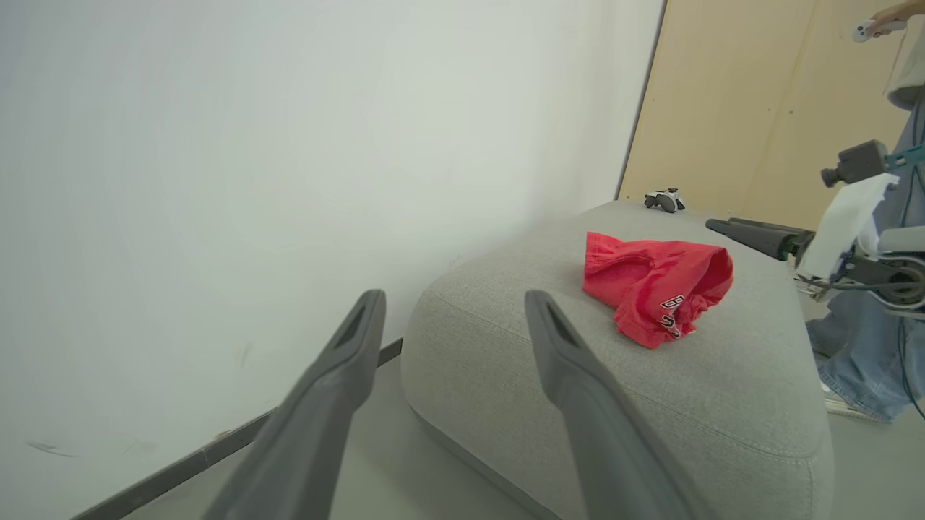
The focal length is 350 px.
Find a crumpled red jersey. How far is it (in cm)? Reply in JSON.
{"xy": [654, 284], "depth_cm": 42.9}
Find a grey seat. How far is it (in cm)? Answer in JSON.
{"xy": [491, 386], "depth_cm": 48.9}
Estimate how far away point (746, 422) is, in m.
0.353
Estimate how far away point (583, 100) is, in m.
1.298
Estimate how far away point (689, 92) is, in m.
1.703
